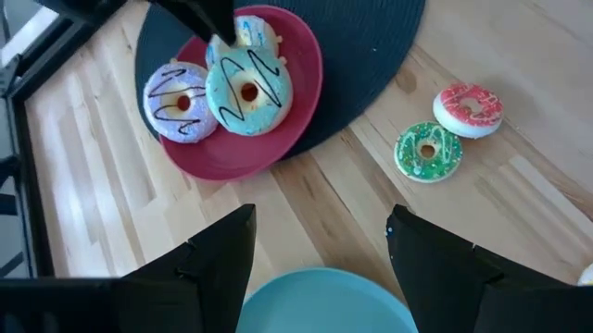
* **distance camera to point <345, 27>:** 12 inches.
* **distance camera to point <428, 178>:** 9 inches.
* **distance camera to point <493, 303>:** 2 inches.
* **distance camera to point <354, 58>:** 12 inches.
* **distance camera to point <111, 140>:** 16 inches.
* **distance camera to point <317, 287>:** 10 inches.
